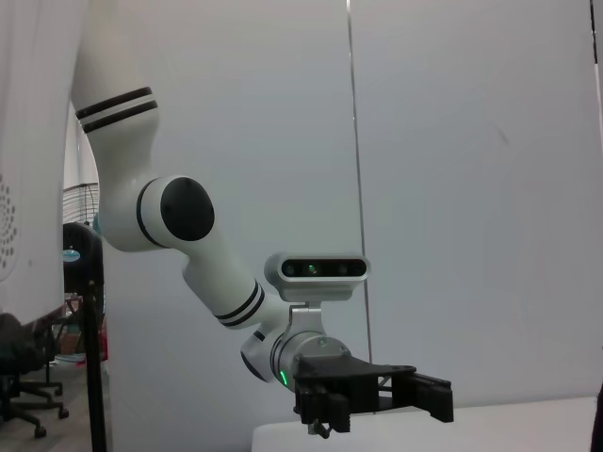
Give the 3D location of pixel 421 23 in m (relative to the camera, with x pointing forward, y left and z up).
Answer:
(0.899, -0.178, 0.320)

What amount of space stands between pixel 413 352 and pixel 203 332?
332 mm

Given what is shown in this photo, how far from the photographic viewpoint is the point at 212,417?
0.912 meters

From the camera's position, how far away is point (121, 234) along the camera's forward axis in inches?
20.28

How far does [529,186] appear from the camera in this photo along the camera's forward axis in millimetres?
909

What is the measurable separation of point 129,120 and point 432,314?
1.949 ft

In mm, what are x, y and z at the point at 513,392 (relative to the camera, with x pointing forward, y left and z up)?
(919, -327, -263)

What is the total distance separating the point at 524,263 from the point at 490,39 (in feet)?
1.174

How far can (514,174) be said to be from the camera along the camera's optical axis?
2.978 ft

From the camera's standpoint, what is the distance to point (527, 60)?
90.6 cm

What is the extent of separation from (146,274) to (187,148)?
0.679 ft

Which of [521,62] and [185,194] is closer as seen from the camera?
[185,194]

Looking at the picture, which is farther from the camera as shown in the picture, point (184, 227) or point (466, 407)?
point (466, 407)

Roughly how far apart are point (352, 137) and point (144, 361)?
1.576 feet

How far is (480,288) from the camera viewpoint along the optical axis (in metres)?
0.910

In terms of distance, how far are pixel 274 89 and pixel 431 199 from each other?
300 mm

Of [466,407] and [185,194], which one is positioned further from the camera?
[466,407]

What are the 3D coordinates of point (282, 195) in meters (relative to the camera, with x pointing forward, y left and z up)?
(0.890, 0.040, 0.050)

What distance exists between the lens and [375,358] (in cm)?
90.5

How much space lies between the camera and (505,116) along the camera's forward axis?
2.970 feet

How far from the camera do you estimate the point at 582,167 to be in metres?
0.911
